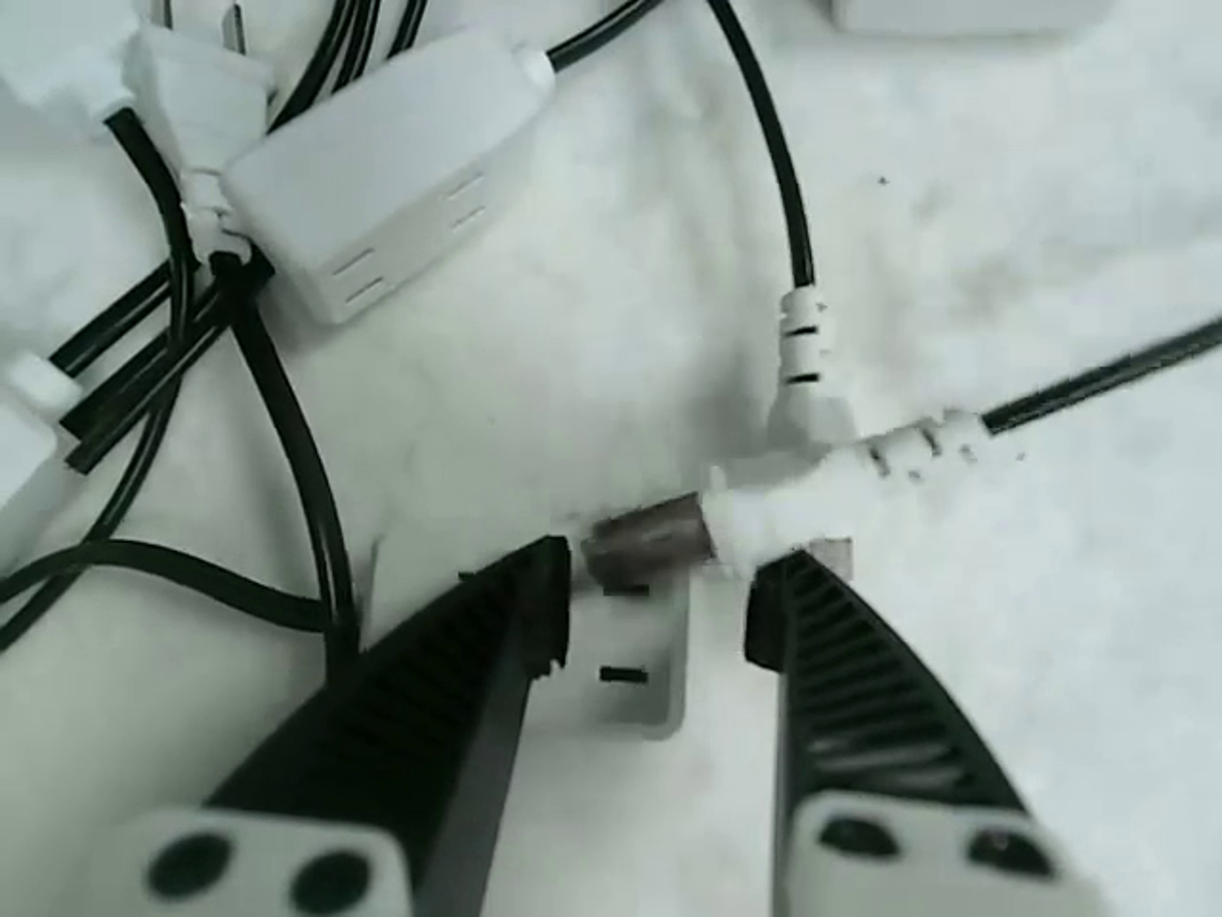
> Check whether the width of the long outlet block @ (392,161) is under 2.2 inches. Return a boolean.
true
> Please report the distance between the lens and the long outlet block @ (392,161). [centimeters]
About 12.9 centimeters.
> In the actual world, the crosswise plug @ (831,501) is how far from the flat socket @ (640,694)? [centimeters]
They're about 4.4 centimeters apart.
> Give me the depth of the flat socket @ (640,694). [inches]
Depth: 5.5 inches.
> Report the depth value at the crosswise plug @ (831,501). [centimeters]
Roughly 12.7 centimeters.
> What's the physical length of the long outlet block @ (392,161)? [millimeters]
55 millimeters.
